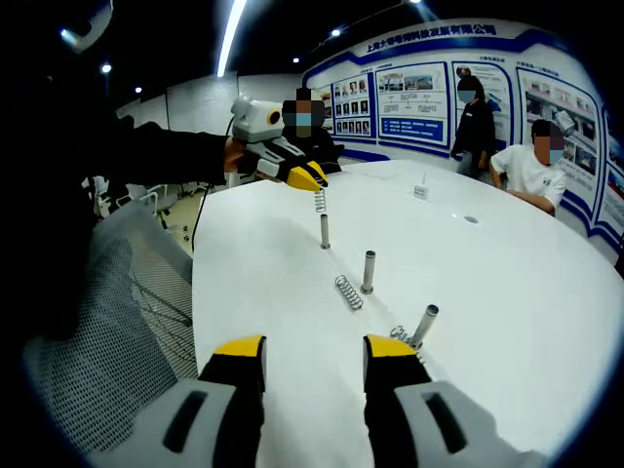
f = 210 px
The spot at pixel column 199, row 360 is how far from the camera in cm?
16.8 cm

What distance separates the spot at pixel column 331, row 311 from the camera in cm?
22.8 cm

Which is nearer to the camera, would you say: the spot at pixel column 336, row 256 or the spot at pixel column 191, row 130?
The spot at pixel column 336, row 256

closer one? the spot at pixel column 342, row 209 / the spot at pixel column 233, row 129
The spot at pixel column 233, row 129

